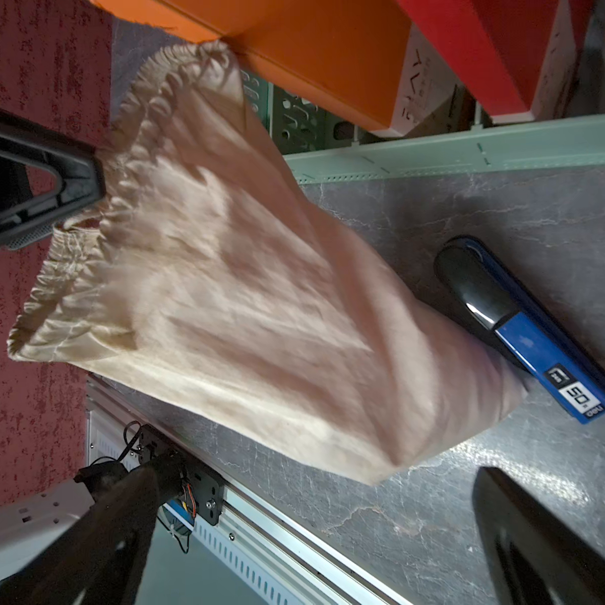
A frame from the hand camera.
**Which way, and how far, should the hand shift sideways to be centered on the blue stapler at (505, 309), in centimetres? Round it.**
right 13 centimetres

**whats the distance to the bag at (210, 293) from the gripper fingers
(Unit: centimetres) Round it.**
9 centimetres

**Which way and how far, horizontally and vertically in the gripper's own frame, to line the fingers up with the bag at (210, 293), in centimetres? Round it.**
left 5 centimetres / up 2 centimetres

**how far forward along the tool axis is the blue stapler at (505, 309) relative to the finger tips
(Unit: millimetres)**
142 millimetres

